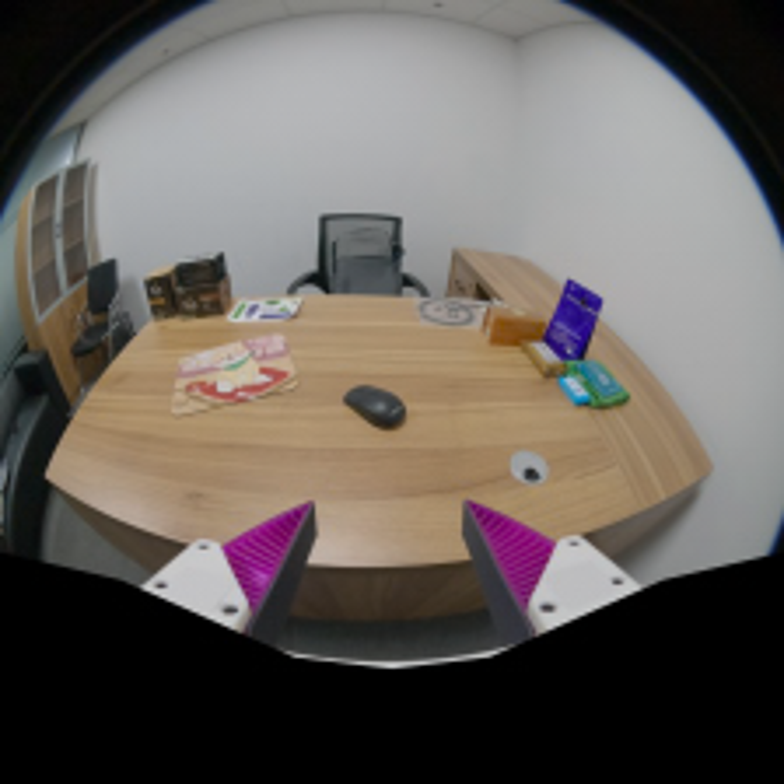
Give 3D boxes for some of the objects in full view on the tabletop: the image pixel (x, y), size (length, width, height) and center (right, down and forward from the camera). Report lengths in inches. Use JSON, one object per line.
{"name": "black computer mouse", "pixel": [379, 407], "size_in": [4.1, 2.0, 1.2], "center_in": [-1.1, 0.9, 19.4]}

